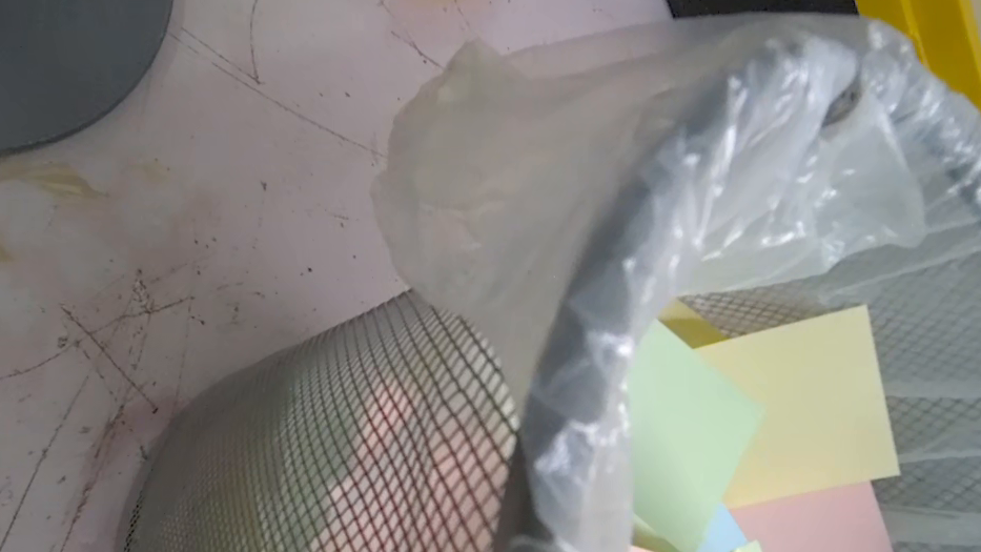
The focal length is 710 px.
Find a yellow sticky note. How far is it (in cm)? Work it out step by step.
Position in the image: (805, 368)
Opposite edges: (780, 327), (813, 490)
Size in the image = √((813 − 780)² + (490 − 327)²) = 166 px
Actual size ≈ 5.1 cm
Distance from the camera = focal length × actual size ÷ size in the image = 710 × 5.1 ÷ 166 = 21.8 cm
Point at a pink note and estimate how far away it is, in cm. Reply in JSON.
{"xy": [820, 534], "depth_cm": 22.5}
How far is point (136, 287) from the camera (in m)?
0.31
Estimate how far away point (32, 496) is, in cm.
27.9
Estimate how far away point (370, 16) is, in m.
0.39
